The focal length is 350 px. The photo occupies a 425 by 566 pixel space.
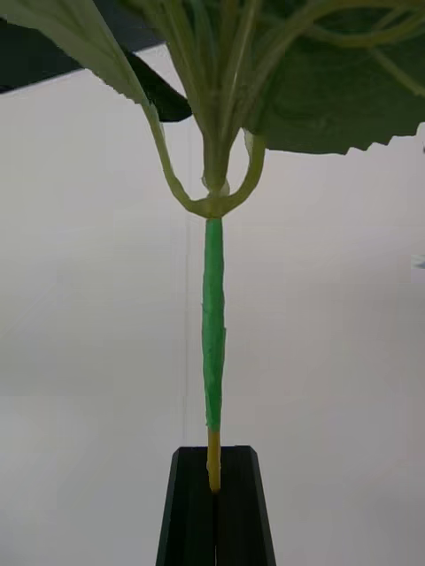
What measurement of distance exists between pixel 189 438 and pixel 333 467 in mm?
117

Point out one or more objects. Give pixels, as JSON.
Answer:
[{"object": "green stem", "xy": [213, 326]}]

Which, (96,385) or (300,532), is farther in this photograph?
(96,385)

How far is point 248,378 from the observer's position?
0.28 metres

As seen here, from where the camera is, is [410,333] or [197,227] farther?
[197,227]

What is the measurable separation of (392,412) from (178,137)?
28.1 cm

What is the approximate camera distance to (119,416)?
0.33m

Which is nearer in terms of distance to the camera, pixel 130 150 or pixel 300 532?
pixel 300 532

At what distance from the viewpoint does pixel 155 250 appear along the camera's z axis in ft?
1.04

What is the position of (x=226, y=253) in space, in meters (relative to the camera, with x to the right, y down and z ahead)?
(0.015, -0.026, 0.291)

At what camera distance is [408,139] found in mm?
243

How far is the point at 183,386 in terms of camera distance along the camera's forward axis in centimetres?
30.1

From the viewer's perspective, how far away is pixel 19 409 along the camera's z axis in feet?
1.24

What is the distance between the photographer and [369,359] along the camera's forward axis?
9.70 inches

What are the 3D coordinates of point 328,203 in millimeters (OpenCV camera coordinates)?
(90, -61, 261)

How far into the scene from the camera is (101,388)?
0.34 metres

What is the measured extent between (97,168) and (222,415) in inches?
10.36

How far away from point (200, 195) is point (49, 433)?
28.7cm
